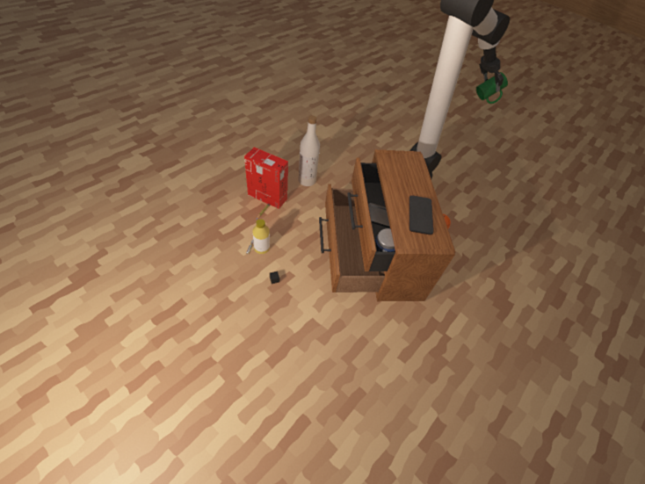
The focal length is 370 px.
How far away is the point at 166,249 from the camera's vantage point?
1272 mm

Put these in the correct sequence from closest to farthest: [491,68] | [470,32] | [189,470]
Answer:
1. [189,470]
2. [470,32]
3. [491,68]

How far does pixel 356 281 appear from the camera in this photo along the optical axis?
116.7 centimetres

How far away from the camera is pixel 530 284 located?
1.332 metres

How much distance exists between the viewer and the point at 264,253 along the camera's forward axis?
1.300m

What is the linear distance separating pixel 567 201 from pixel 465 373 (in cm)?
103.4

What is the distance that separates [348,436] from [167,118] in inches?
60.84

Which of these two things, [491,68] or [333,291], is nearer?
[333,291]

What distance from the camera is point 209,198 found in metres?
1.438

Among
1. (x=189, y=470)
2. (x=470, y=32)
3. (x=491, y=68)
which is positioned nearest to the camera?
(x=189, y=470)

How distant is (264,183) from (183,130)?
59.3 cm

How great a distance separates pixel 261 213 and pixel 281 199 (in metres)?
0.093

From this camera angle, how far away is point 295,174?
5.150 ft

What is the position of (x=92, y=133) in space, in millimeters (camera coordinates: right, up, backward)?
(-999, 473, -1604)

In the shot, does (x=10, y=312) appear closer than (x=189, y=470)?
No

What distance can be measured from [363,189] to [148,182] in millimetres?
870

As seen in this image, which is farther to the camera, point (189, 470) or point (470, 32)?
point (470, 32)

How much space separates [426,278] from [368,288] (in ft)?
0.628

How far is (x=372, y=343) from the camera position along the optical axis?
3.715 feet

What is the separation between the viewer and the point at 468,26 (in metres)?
1.043

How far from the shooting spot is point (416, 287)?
3.826 feet

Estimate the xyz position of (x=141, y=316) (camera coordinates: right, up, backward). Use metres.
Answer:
(-0.550, -0.227, -1.116)

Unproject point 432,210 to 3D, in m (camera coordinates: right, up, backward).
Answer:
(0.341, 0.098, -1.128)
